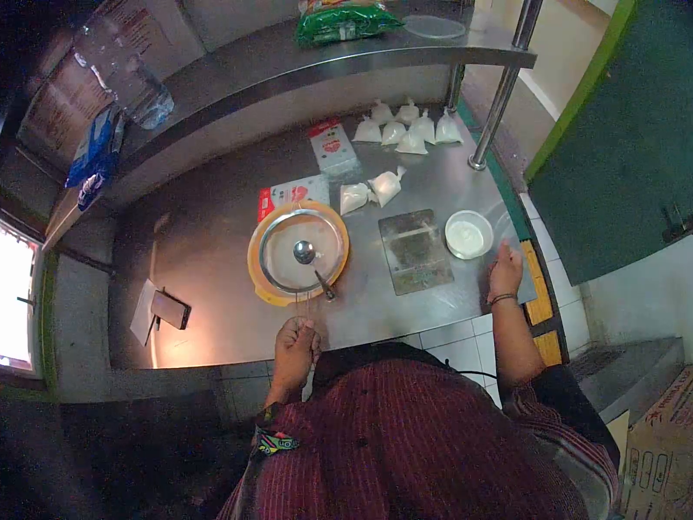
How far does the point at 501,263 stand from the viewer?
467 mm

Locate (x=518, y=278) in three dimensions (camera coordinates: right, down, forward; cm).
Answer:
(33.8, 3.4, 44.8)

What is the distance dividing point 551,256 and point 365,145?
124.3 cm

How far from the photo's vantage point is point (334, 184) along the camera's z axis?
702 millimetres

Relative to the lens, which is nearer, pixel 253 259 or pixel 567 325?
pixel 253 259

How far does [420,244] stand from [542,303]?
1.082 metres

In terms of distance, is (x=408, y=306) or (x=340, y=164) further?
(x=340, y=164)

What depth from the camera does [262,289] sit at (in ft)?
1.760

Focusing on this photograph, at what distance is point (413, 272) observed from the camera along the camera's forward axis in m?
0.580

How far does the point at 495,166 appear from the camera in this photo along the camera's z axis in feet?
5.107

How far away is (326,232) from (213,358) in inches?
17.60

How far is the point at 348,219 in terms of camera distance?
648 millimetres

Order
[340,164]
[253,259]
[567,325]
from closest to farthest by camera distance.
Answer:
[253,259], [340,164], [567,325]

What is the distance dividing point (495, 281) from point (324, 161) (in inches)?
21.57

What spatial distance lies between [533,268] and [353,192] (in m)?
1.209

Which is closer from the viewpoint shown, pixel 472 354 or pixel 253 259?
pixel 253 259

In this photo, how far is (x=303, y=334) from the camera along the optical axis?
0.441 metres

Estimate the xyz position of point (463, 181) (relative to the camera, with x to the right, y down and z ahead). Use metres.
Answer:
(0.311, -0.215, 0.650)

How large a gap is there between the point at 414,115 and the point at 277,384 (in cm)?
74.9

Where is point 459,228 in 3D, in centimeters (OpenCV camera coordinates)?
(25.1, -7.2, 55.6)

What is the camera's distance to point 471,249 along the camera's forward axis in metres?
0.560

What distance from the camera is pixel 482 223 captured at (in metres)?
0.552

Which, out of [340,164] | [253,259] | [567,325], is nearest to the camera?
[253,259]
